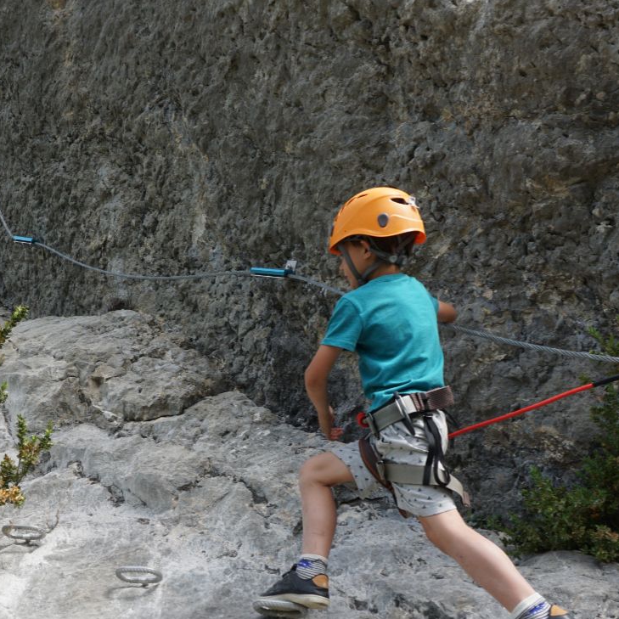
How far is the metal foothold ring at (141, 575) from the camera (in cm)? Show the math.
Opposite edges: (114, 573), (162, 578)
Physical size ≈ 20.4 cm
Size in the image = √((162 - 114)² + (578 - 573)²) = 48 px
Focal length ≈ 890 px
Depth = focal length × physical size / size in the image = 890 × 20.4 / 48 = 378.2 cm
